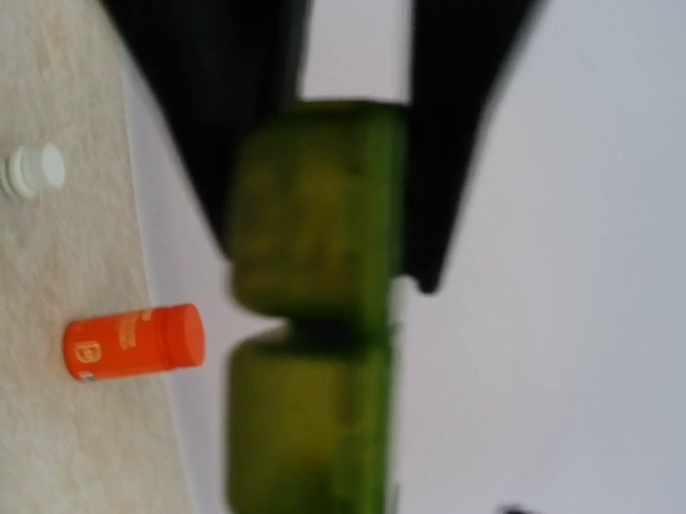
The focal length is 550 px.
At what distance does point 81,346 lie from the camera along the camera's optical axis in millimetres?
403

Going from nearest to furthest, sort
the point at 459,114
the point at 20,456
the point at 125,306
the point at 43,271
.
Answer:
the point at 459,114
the point at 20,456
the point at 43,271
the point at 125,306

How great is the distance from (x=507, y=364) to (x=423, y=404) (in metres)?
0.11

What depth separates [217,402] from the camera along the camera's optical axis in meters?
0.65

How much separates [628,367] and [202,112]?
71.6 cm

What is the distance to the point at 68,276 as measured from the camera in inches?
17.15

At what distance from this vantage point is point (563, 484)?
64.9 centimetres

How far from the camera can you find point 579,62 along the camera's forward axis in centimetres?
64.6

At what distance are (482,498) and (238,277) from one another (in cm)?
68.4

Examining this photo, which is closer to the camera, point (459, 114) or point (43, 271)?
point (459, 114)

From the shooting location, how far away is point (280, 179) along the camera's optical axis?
6.7 cm

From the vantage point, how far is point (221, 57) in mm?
70

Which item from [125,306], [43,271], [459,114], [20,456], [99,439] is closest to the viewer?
[459,114]

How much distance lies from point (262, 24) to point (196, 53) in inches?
1.03

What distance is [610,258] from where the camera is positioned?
648 millimetres

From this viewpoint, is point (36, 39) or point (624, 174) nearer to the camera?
point (36, 39)

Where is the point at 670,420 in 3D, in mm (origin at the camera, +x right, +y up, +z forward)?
(445, -218, 648)

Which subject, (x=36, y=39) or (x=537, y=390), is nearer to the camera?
(x=36, y=39)

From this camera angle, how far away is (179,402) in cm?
65.4

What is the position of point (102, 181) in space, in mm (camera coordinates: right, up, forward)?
(-241, 78, 531)

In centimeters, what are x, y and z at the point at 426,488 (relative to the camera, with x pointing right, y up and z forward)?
(11.1, -29.1, 65.1)

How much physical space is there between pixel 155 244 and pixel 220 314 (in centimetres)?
11.7

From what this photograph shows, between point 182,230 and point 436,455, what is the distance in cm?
41.8
